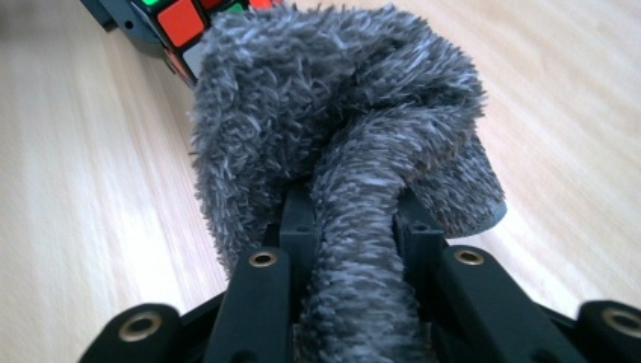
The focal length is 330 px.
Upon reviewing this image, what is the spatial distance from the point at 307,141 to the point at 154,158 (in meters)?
0.141

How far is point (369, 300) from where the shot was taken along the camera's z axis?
0.066 metres

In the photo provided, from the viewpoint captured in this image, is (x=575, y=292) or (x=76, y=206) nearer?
(x=575, y=292)

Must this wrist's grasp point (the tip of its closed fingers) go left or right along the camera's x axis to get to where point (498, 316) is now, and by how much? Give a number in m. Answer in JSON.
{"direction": "right", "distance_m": 0.019}

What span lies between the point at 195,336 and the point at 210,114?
0.160 ft

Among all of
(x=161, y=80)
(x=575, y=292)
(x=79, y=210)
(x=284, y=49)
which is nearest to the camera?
(x=284, y=49)

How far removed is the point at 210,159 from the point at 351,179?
1.42 inches

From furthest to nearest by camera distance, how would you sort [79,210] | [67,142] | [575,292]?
1. [67,142]
2. [79,210]
3. [575,292]

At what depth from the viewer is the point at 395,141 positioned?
0.276ft

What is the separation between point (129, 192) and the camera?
0.183 metres

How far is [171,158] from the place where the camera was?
19.4cm

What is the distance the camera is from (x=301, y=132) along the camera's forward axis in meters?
0.086

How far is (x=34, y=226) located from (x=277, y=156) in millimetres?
168

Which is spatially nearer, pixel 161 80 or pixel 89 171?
pixel 89 171

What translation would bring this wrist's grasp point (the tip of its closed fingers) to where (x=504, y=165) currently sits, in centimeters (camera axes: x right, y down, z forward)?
(9.9, -1.6, 7.8)

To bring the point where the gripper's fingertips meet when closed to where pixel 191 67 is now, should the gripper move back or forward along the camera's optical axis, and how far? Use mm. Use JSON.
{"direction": "forward", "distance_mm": 52}

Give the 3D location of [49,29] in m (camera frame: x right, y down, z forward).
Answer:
(-0.204, -0.115, 0.246)

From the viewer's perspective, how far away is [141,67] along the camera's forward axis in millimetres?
228

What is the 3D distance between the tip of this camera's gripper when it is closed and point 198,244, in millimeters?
95

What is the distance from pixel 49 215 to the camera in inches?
6.94

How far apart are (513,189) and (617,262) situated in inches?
2.28

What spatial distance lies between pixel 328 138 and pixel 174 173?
0.429ft

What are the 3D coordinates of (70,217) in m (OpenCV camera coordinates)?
(-0.135, 0.019, 0.176)

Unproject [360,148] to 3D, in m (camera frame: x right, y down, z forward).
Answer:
(0.011, -0.008, 0.085)

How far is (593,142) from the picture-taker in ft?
0.649

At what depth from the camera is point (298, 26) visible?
7.7cm

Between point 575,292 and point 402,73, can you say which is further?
point 575,292
